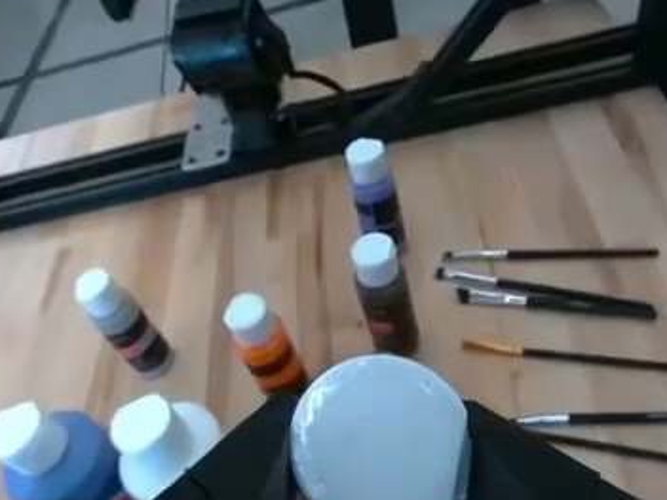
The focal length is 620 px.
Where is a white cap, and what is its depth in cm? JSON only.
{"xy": [21, 438], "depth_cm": 26.5}
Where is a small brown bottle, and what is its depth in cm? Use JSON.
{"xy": [381, 284], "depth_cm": 37.8}
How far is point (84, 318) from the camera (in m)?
0.548
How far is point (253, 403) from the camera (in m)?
0.449
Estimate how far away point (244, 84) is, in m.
0.544
